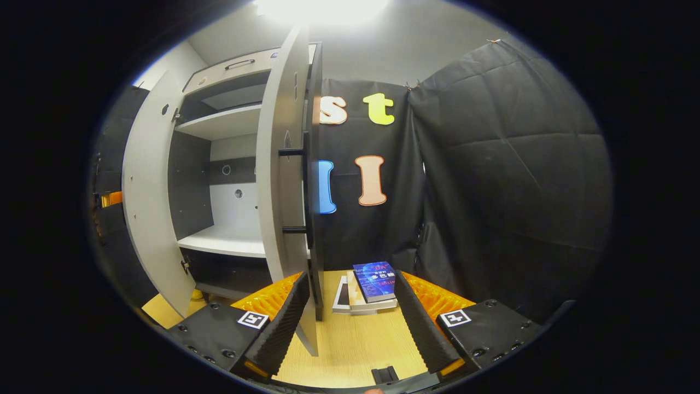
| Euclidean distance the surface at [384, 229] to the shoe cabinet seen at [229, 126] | 99.1 centimeters. |
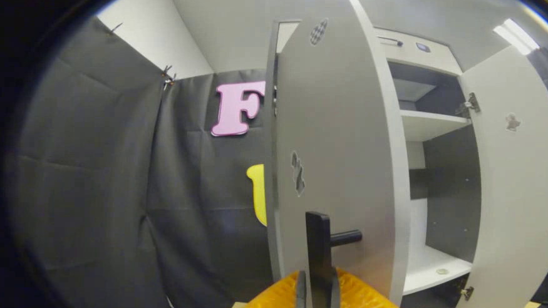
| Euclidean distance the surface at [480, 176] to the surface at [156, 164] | 55.8 centimeters. |
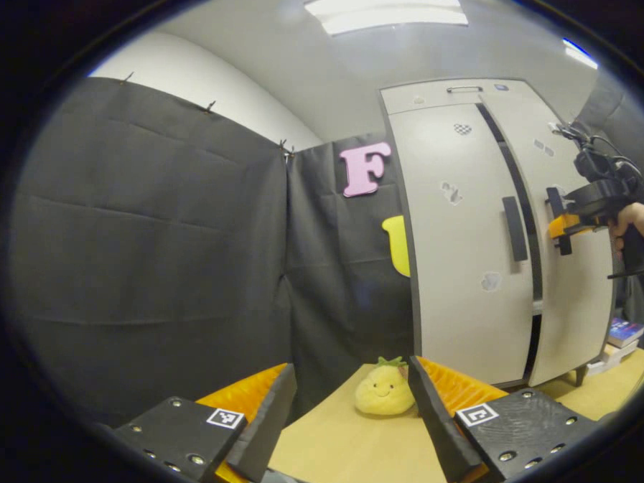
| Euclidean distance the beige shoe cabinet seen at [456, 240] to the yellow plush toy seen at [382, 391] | 52.3 centimeters. |
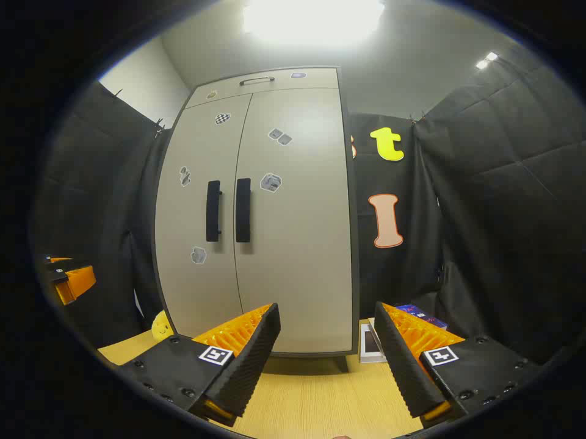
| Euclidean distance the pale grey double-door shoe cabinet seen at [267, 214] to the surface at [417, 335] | 36.3 centimeters. |
